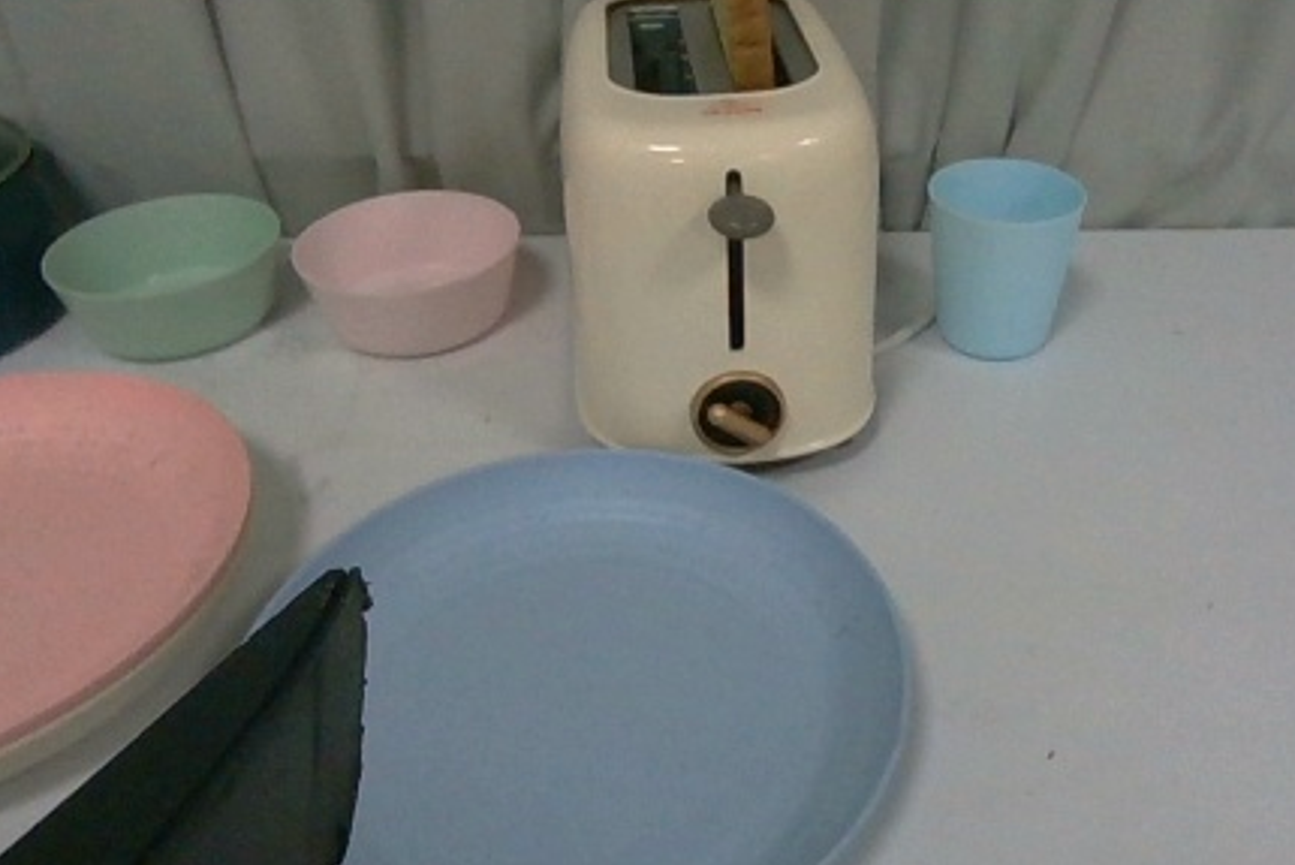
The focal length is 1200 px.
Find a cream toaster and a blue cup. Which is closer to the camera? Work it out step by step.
Cream toaster: pixel (724, 209), depth: about 45.4 cm
Blue cup: pixel (998, 254), depth: about 58.2 cm
Compare the depths: 45.4 < 58.2
Answer: cream toaster
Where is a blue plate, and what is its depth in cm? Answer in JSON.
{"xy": [636, 661], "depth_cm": 43.6}
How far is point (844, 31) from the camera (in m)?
0.630
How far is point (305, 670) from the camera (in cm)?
8.6
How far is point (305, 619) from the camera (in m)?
0.090
